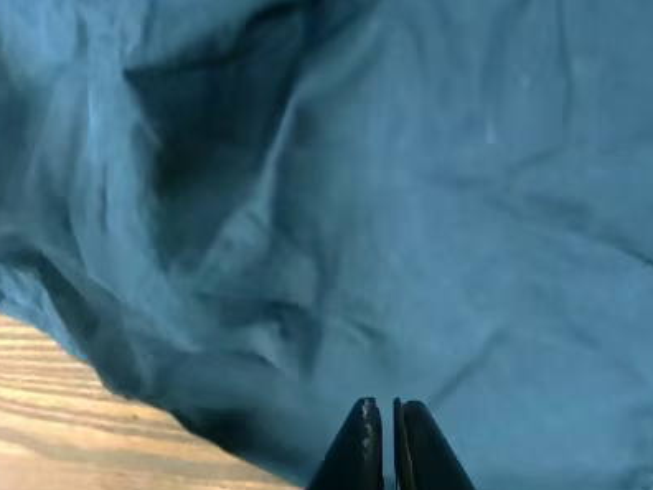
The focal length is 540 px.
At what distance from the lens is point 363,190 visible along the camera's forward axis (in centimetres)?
21.7

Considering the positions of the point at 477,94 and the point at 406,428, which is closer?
the point at 406,428

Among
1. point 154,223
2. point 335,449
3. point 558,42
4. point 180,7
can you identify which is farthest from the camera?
point 154,223

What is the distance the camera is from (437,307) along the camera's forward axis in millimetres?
218

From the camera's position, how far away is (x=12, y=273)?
0.340 meters

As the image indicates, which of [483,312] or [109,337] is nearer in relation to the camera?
[483,312]

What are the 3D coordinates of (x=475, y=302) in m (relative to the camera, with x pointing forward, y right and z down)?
(0.209, 0.060, 0.023)

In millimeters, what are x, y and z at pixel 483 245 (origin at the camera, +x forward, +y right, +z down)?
(200, 61, 0)

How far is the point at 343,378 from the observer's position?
25.4 centimetres

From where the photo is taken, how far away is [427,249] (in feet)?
0.694

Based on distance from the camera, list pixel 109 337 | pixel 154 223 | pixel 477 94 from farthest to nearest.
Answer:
pixel 109 337 > pixel 154 223 > pixel 477 94

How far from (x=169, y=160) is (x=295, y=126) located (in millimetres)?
70

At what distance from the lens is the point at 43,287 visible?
1.084 ft

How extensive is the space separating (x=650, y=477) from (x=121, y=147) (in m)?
0.267

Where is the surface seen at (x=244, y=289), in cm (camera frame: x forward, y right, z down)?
(26.0, -3.7, 2.1)

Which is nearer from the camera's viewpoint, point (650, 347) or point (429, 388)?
point (650, 347)

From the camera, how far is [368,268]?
0.227 meters

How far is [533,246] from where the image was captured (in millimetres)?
190

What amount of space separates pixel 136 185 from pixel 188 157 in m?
0.030

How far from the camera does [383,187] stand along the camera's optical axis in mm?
213

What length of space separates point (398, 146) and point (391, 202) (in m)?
0.023

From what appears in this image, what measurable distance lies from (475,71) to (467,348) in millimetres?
110

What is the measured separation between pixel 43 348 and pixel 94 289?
0.081 m
